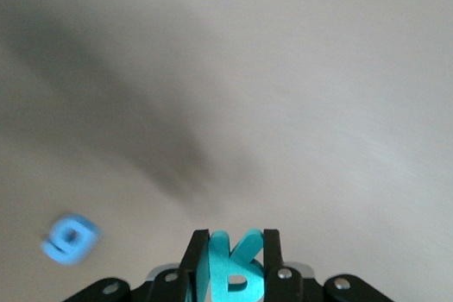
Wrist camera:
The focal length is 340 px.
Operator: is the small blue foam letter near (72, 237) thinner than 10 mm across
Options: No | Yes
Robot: No
